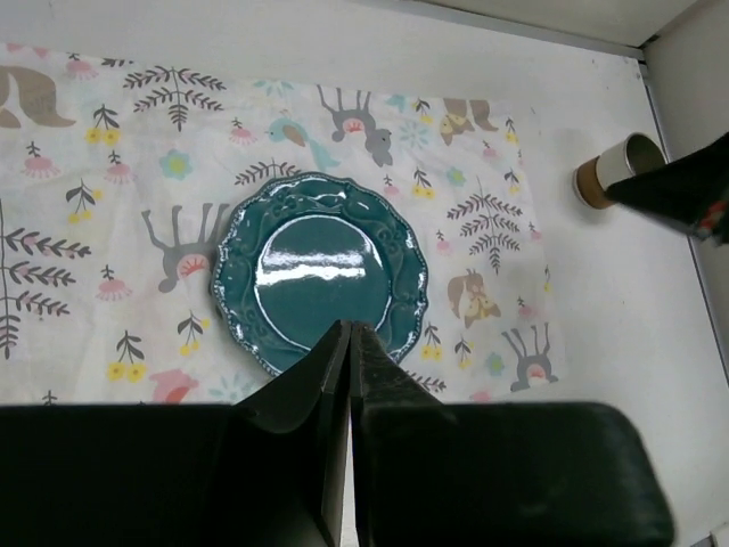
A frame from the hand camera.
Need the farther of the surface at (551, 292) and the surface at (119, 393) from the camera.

surface at (551, 292)

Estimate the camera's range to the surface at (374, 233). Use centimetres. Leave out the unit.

44.8

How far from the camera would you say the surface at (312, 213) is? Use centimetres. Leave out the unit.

42.5

